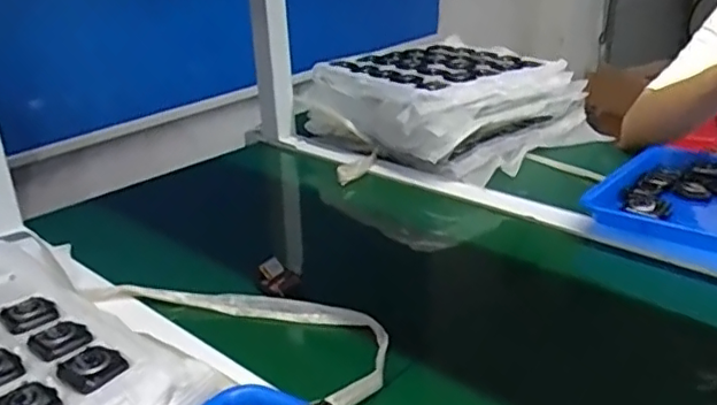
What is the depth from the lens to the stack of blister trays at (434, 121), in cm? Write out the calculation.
Edge pixels: (312, 76), (610, 140)
Real span across the view: about 47.4 cm
Span in pixels = sqrt((610 - 312)^2 + (140 - 76)^2) = 305 px
Focal length: about 660 px
Distance = focal length * real span / span in pixels = 660 * 47.4 / 305 = 102.6 cm
